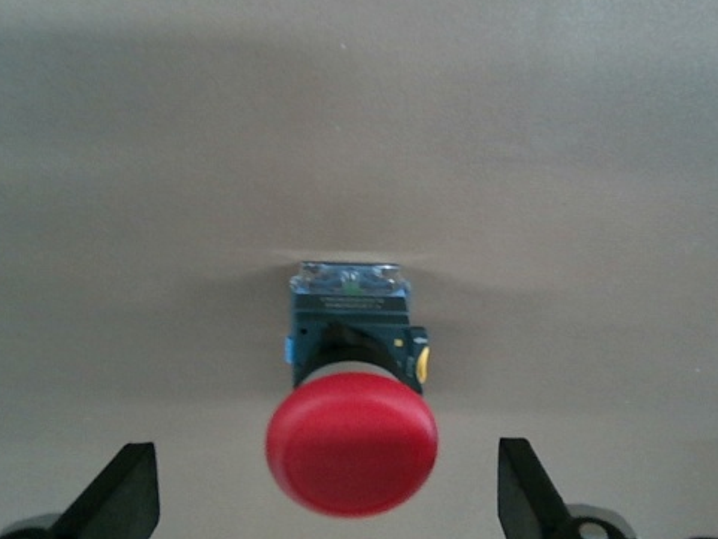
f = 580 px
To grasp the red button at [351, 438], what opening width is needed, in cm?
3.9 cm.

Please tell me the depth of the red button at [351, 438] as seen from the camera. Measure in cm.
12.8 cm.

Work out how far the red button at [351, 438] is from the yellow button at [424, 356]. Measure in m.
0.043 m.

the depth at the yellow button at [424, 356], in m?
0.165 m.

